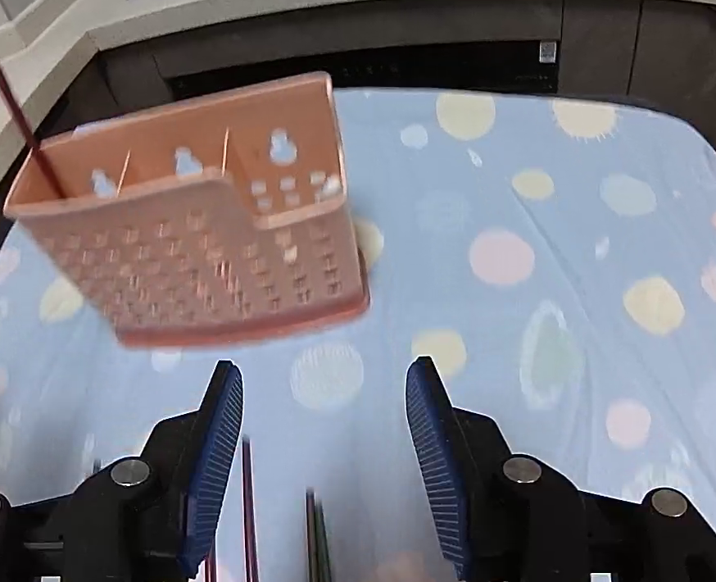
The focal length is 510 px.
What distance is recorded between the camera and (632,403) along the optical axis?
0.268m

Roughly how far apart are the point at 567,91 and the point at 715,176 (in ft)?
1.216

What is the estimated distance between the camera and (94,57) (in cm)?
62.7

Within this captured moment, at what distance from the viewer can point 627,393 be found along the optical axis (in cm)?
27.3

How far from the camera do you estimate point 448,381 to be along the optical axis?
0.297 m

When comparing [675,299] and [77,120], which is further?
[77,120]

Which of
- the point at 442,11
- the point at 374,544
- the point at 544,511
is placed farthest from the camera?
the point at 442,11

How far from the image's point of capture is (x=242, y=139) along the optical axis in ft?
0.893

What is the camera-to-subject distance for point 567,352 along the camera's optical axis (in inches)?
11.61

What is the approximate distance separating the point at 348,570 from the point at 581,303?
0.709 ft

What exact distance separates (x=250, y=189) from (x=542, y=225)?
0.208 metres

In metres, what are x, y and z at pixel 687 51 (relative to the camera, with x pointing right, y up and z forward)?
(0.500, 0.340, 0.576)

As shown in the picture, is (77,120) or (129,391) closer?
(129,391)

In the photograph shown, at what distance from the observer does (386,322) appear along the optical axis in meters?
0.327

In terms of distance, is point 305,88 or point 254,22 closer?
point 305,88

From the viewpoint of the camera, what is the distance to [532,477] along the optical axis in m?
0.076

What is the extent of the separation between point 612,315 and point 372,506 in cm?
19.1

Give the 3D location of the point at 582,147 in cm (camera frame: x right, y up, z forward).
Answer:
(19.1, 11.6, 38.7)

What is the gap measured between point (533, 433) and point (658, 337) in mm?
108

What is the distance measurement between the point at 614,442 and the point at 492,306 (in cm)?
11.8

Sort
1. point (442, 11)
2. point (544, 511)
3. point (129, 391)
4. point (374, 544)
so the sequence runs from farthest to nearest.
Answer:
1. point (442, 11)
2. point (129, 391)
3. point (374, 544)
4. point (544, 511)

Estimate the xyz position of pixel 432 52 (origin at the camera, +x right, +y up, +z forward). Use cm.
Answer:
(10.7, 32.5, 63.9)

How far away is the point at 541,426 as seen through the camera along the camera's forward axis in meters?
0.272
